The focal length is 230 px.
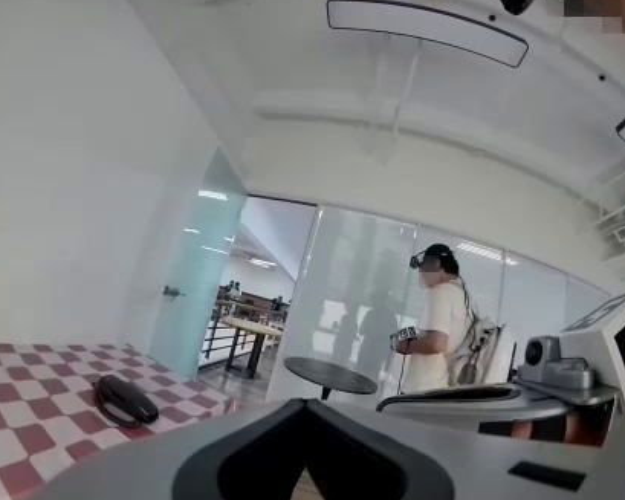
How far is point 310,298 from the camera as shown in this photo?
2347 millimetres

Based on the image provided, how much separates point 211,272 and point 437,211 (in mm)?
2542

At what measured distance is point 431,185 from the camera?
2535 mm

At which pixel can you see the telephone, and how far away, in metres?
[124, 399], 0.379 metres

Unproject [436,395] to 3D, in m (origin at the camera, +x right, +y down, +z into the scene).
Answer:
(0.086, 0.096, 0.127)

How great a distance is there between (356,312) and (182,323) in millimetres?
1720

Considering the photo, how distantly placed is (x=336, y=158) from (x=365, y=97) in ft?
2.50

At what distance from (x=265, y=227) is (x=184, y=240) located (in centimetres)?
176.6

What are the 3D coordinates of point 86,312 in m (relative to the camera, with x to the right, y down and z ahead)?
(-1.392, 0.333, 1.025)

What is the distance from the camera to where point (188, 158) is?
1.72 meters

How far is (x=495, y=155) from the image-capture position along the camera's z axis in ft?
7.95

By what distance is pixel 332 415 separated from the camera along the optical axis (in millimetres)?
79

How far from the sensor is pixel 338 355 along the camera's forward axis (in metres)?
2.17

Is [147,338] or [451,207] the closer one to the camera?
[147,338]

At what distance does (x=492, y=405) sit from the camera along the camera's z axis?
0.289ft

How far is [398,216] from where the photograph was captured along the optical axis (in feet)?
8.11

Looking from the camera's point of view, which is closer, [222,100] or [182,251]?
[182,251]

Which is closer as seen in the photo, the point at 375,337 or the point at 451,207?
the point at 375,337
